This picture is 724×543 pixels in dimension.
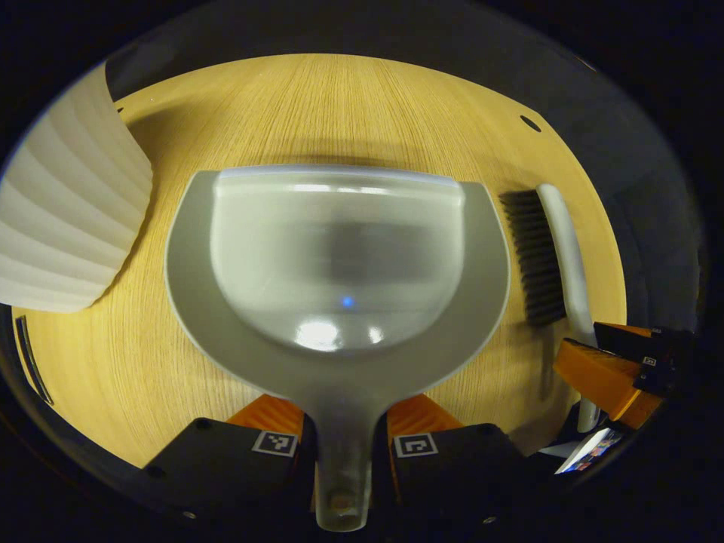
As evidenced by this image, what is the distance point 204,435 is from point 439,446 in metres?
0.080

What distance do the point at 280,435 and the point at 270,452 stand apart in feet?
0.036

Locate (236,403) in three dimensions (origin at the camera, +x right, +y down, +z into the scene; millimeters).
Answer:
(-76, 93, 114)

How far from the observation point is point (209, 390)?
4.41 inches

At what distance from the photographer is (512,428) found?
0.461 feet

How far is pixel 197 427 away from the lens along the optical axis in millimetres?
53

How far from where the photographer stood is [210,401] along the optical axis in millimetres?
110

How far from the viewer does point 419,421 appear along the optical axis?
0.253ft

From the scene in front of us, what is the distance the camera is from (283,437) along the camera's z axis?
2.36 inches

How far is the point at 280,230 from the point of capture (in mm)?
133

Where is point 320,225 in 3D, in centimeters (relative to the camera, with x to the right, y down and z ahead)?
(-2.4, -3.0, 13.7)

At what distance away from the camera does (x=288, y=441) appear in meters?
0.058

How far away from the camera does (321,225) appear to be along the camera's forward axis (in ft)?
0.449

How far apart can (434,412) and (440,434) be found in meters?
0.020

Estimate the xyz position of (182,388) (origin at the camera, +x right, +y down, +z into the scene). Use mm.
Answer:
(-117, 88, 108)
